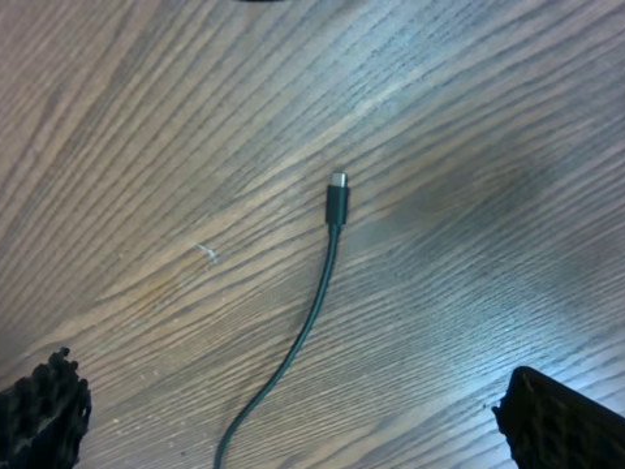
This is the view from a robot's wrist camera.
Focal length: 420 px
Comparing the point at (206,207) with the point at (31,319), the nearer to the camera is the point at (206,207).
